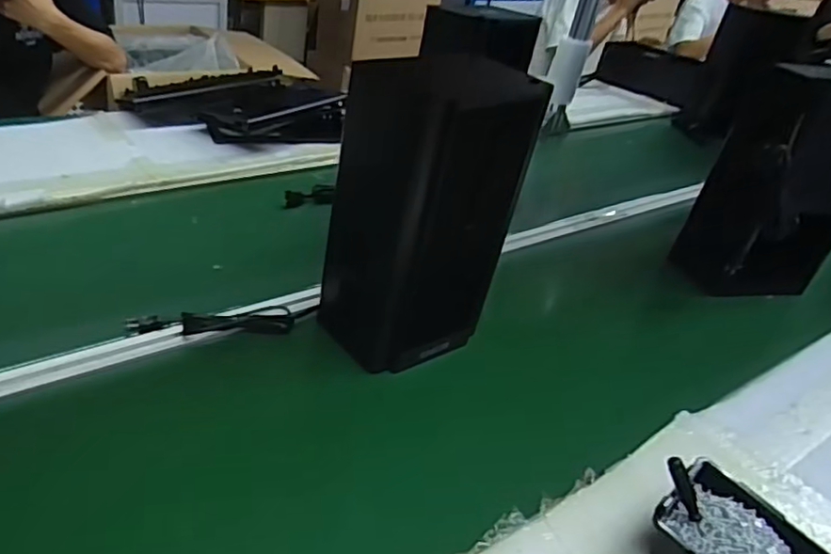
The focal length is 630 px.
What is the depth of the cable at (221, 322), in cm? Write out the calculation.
Edges: (126, 321), (309, 315)
True size ≈ 24.0 cm
Size in the image = √((309 - 126)² + (321 - 315)²) = 183 px
Depth = focal length · true size / size in the image = 630 · 24.0 / 183 = 82.6 cm
